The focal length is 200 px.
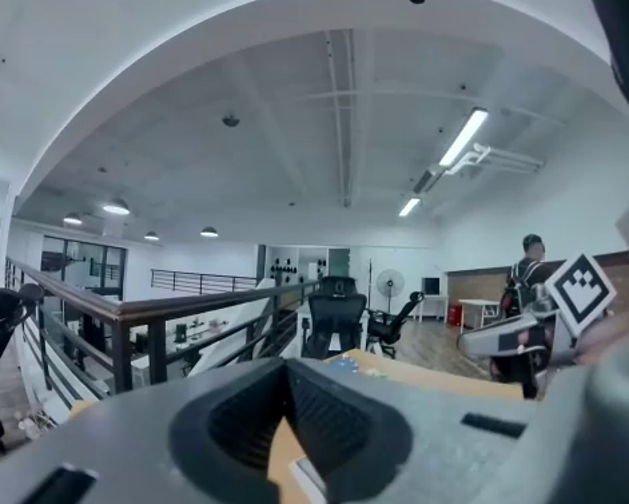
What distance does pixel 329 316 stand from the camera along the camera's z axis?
1.772 metres

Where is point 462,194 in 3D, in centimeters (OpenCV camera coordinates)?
(377.1, -144.6, 452.5)

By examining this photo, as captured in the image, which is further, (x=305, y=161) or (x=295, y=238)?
(x=295, y=238)

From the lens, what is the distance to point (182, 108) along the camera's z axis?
222.7cm

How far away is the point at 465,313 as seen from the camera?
14.588 feet

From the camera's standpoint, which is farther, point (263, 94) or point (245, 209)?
point (245, 209)

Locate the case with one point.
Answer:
(307, 488)

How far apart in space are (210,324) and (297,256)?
5.977 meters

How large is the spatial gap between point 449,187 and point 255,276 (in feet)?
17.792

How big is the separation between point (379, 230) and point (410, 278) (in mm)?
1574

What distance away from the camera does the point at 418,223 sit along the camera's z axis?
18.199ft

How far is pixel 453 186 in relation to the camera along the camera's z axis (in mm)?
4229

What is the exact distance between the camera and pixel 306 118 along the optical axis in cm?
277.7

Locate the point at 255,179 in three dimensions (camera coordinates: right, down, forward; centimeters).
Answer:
(-140.4, -178.0, 462.1)

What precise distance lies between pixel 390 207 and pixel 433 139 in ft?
8.920

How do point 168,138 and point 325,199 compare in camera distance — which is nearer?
point 168,138

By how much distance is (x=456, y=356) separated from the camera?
269.9 cm

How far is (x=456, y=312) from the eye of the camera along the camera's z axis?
188.80 inches
